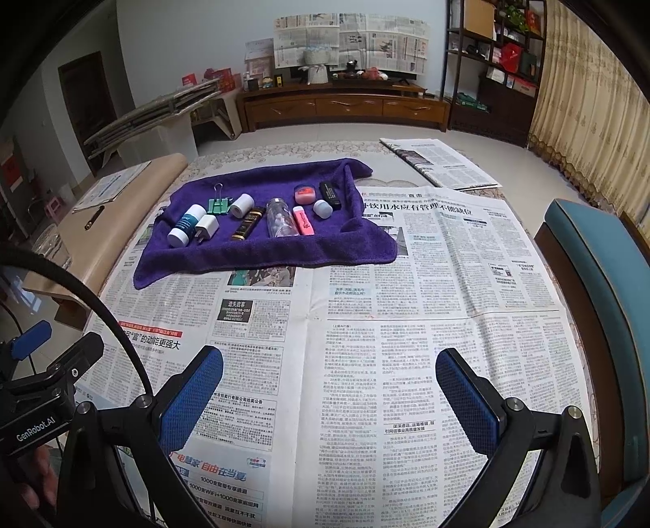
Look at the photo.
**the depth at pixel <261, 128>, in cm? Leave out the unit.**
189.1

**Which of these two is further from the camera: pixel <444, 311>, pixel <477, 143>?**
pixel <477, 143>

**Give the depth of pixel <388, 432> relative to the camera. Give it in cm. Leave out the unit.**
19.3

**How much distance separates the camera from pixel <520, 286>, in cm? Leave out the unit.**
28.0

